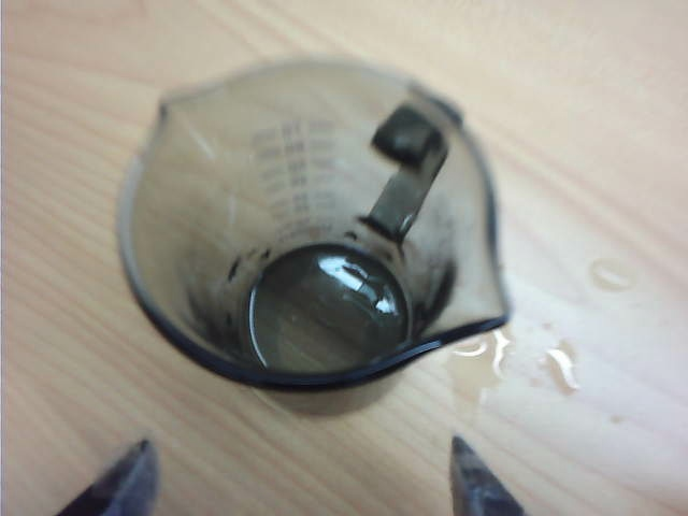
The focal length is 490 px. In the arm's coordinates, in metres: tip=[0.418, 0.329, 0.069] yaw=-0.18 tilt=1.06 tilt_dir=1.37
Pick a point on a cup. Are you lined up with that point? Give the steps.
Cup: at (313, 238)
Spot straight below the gripper: (311, 463)
Offset right in the image ≈ -0.003 m
Offset up in the image ≈ 0.059 m
Image right, in the arm's axes = (cos(yaw), sin(yaw)) = (cos(-0.18), sin(-0.18)) = (0.984, -0.179)
Image up, in the arm's axes = (-sin(yaw), cos(yaw)) = (0.179, 0.984)
Move = offset right × image right + offset up × image up = -0.003 × (0.984, -0.179) + 0.059 × (0.179, 0.984) = (0.008, 0.059) m
New position = tip + move = (0.418, 0.329) + (0.008, 0.059) = (0.426, 0.388) m
Distance to move = √(0.008² + 0.059²) = 0.060 m
Lined up (within 0.02 m)? 0.060 ≥ 0.02, so no
